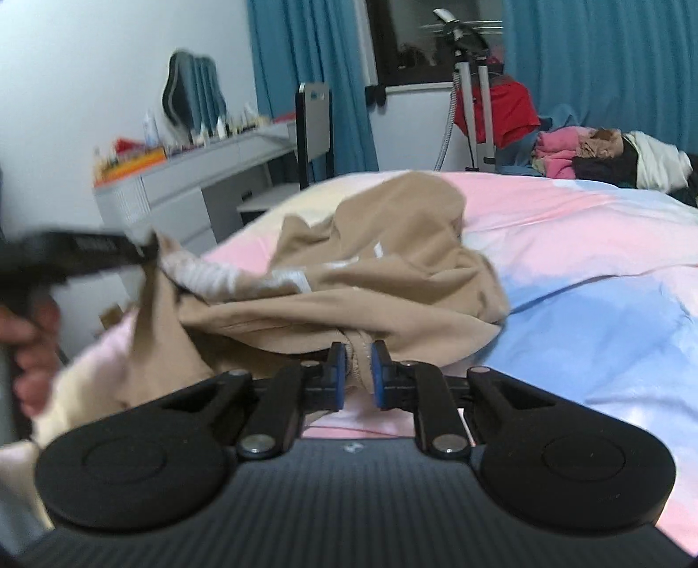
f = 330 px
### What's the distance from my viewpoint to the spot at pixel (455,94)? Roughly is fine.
It's about 103 cm away.

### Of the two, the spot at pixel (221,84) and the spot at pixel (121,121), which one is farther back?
The spot at pixel (221,84) is the farther one.

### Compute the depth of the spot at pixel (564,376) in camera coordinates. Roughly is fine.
Estimated at 22 cm.

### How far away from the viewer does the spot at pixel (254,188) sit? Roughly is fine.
That's 190 cm.

